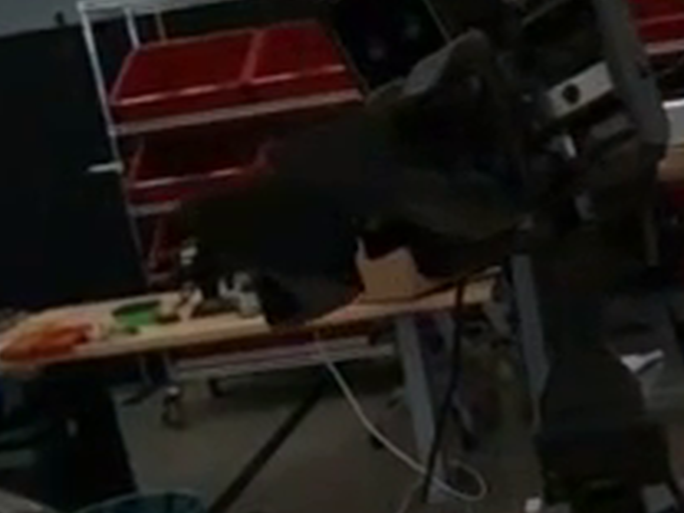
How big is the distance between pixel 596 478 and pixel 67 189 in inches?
158.23

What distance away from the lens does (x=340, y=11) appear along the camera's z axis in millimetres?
406

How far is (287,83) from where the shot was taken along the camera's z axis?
4264mm

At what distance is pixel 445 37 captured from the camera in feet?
1.272

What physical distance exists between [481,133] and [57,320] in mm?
3174

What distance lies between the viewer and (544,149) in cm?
33.8

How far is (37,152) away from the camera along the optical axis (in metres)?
4.564

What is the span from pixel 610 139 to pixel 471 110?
45 mm

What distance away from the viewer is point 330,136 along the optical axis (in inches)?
12.49

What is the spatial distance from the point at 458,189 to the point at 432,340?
294.3 centimetres

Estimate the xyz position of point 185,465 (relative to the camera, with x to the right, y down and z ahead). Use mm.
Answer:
(-539, 749, 3945)

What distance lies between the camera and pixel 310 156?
315mm

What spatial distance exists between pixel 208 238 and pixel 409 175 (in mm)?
65

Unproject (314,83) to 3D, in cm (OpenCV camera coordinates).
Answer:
(-8.2, -64.6, 423.2)

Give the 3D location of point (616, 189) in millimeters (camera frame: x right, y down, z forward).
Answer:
(88, -22, 339)

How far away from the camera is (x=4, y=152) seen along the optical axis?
457.9cm

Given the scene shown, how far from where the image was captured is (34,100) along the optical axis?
4627mm

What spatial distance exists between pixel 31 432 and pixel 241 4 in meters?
2.406
